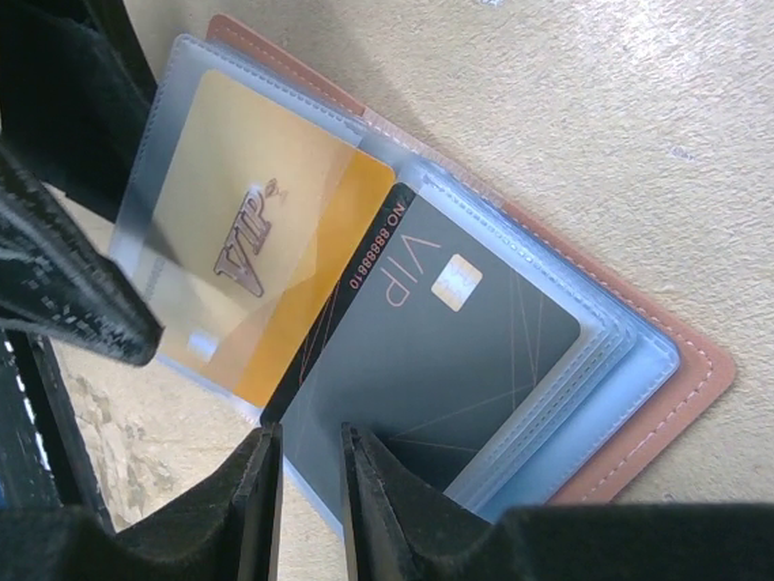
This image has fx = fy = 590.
> If the tan-gold credit card located at <274, 192> and the dark grey card located at <438, 353> traded places, would the dark grey card located at <438, 353> end up to the left or right of the tan-gold credit card located at <274, 192>?
left
> To have a horizontal scan of the image reach the dark grey card located at <438, 353> before the tan-gold credit card located at <274, 192>, should it begin at the right or left edge?
right
> After applying np.flipud to the image, which would appear higher, the tan-gold credit card located at <274, 192> or the dark grey card located at <438, 353>?
the dark grey card
> In a Cartesian frame with y pointing up over the image, would subtracting the y of the tan-gold credit card located at <274, 192> from the y of the dark grey card located at <438, 353> give a negative or positive number?
negative
